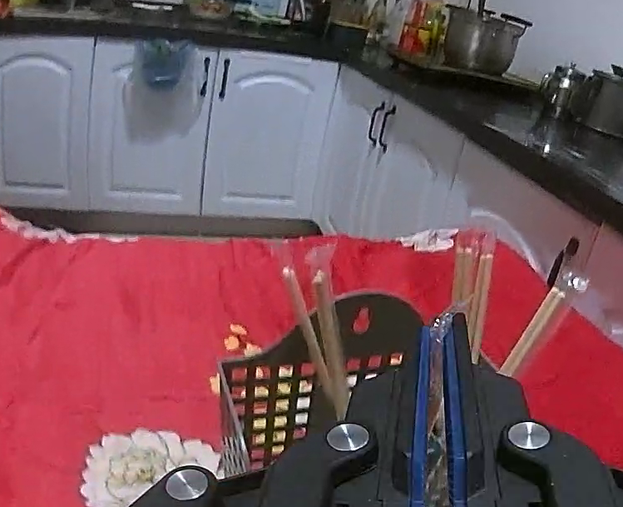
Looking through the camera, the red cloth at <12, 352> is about 401 millimeters away.
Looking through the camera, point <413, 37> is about 1743 millimeters away.
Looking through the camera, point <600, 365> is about 497 millimeters away.
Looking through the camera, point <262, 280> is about 576 millimeters away.
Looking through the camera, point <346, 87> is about 1588 millimeters away.
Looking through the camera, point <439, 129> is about 1035 millimeters away.
